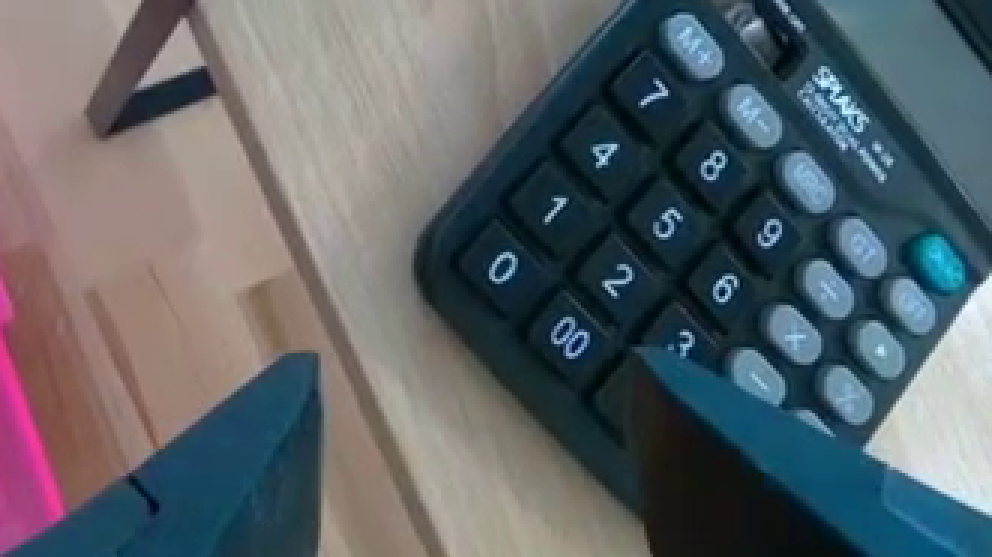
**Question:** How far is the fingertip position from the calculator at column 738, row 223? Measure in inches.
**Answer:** Roughly 5.1 in.

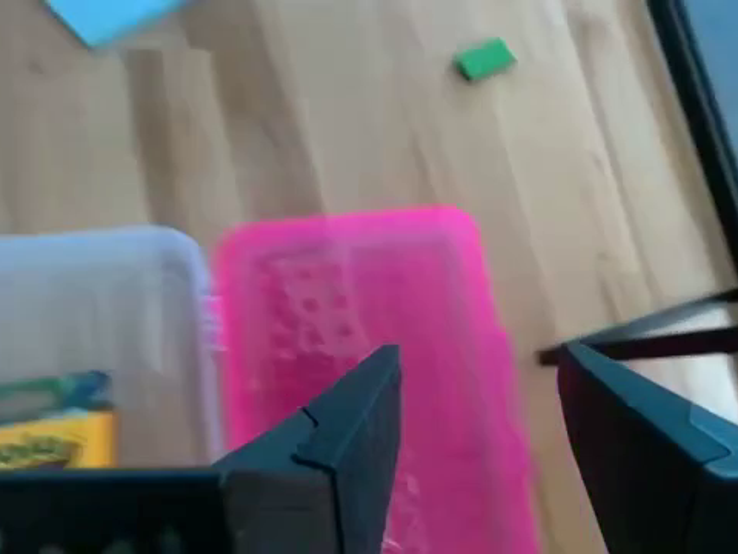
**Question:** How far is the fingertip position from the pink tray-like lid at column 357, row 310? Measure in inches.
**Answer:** Roughly 7.1 in.

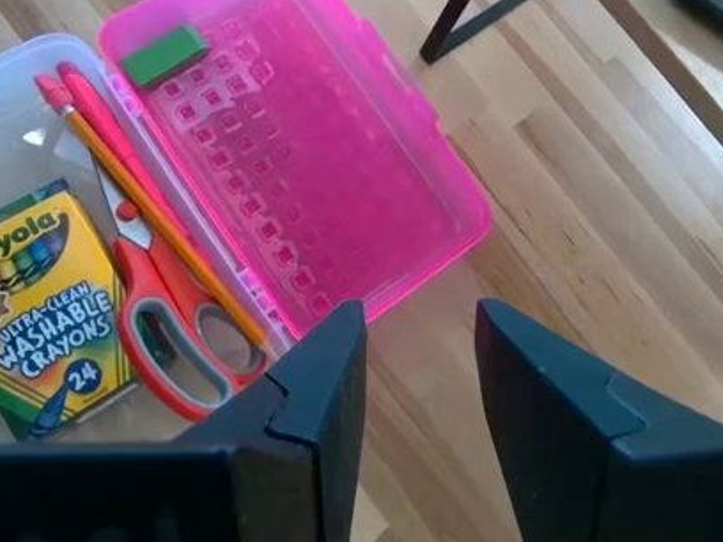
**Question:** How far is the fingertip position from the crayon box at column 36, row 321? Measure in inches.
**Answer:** Roughly 9.0 in.

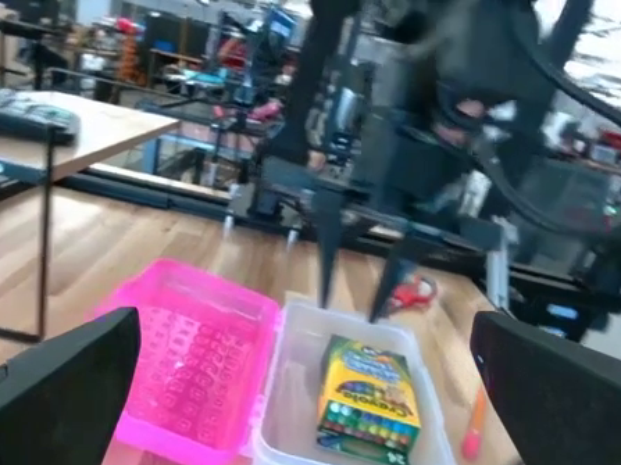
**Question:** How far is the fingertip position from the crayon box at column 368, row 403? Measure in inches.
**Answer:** Roughly 9.9 in.

